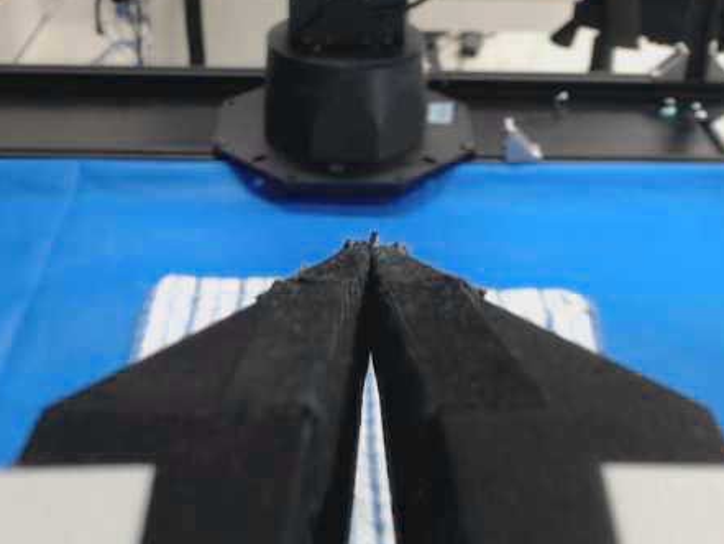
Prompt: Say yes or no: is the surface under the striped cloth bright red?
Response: No, the surface under the striped cloth is blue.

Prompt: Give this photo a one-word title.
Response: Workspace

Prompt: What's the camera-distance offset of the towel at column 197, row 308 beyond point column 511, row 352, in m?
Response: 0.536 m

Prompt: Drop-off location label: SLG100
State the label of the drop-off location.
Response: The drop-off location is labelled SLG100.

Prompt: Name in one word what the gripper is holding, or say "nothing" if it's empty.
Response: Nothing

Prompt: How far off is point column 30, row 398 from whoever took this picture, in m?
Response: 0.569 m

